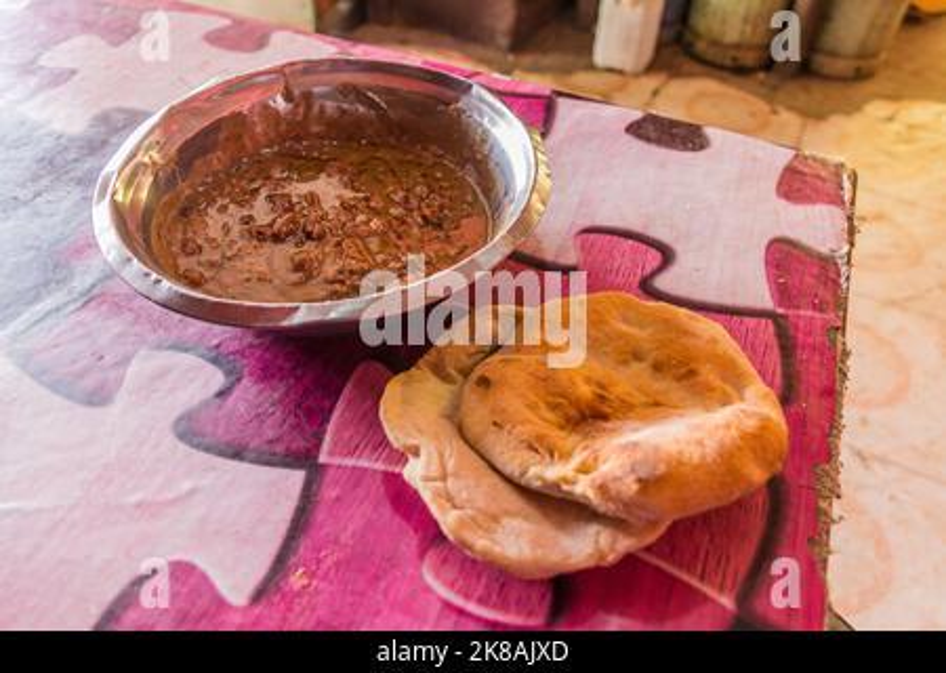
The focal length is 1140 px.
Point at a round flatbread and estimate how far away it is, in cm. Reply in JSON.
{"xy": [629, 415], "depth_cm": 48.8}
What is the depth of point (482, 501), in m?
0.461
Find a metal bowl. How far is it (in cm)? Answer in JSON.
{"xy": [316, 114], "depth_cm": 63.9}
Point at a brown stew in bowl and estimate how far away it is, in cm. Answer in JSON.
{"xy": [316, 221], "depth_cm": 57.7}
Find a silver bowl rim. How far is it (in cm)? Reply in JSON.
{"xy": [307, 310], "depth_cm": 48.2}
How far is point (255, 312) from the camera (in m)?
0.481
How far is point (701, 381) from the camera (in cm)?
49.7
